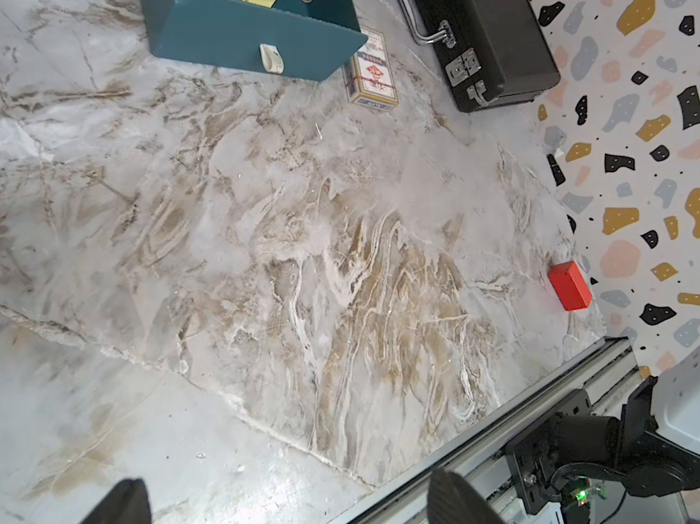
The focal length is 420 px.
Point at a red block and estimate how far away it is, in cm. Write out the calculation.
Position in the image: (568, 281)
Endpoints: (560, 264), (580, 309)
Span in pixels = sqrt((580 - 560)^2 + (309 - 264)^2) = 49 px
Physical span: about 6.6 cm
Depth = focal length * physical span / span in pixels = 420 * 6.6 / 49 = 56.6 cm
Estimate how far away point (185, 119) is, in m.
0.336
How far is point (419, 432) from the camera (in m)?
0.394
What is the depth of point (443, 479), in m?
0.089
